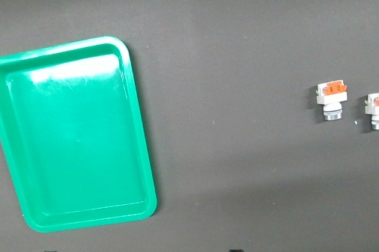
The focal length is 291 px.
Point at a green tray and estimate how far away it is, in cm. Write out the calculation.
Location: (71, 135)
Edges: (52, 46), (88, 226)
Apparent size = sqrt((88 - 52)^2 + (226 - 46)^2) = 184 px
True size: about 33.3 cm
Distance = focal length * true size / apparent size = 291 * 33.3 / 184 = 52.7 cm
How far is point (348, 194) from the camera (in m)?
0.543
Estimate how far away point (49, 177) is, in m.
0.569
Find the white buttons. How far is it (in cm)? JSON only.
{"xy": [332, 99], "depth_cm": 47.9}
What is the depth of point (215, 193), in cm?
55.8
